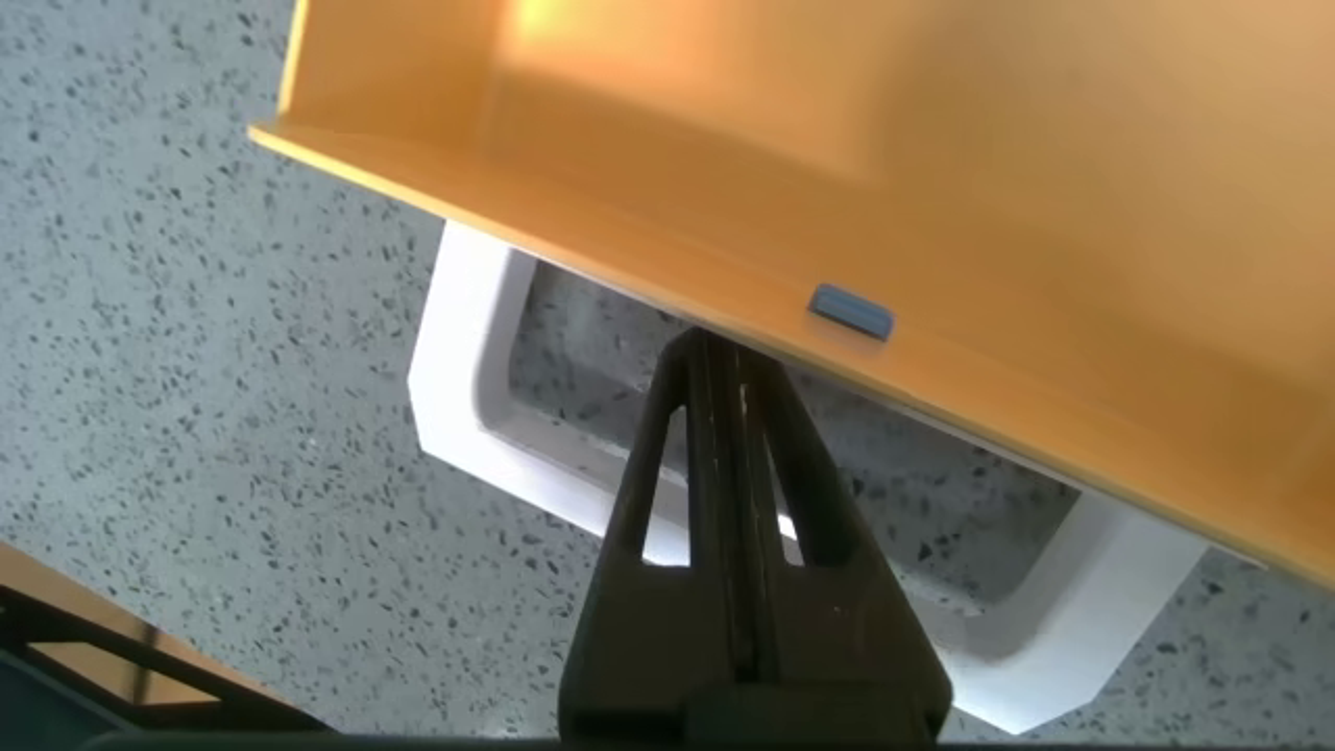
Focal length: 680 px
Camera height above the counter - 150 mm
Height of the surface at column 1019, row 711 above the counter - 25 mm
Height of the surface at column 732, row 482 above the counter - 68 mm
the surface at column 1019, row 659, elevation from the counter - 25 mm
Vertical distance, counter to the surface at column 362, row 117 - 37 mm
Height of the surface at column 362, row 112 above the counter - 37 mm
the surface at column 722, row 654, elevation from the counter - 90 mm
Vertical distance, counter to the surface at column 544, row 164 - 0 mm
